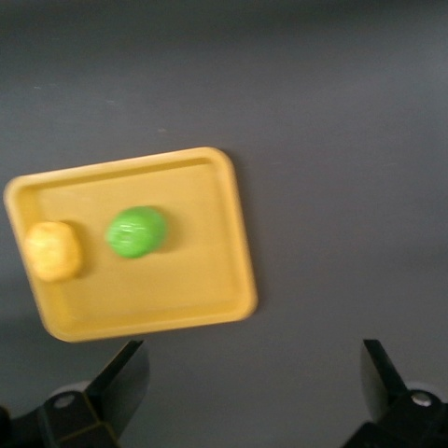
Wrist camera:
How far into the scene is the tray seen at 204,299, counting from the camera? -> around 0.57 m
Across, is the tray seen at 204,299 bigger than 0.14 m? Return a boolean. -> true
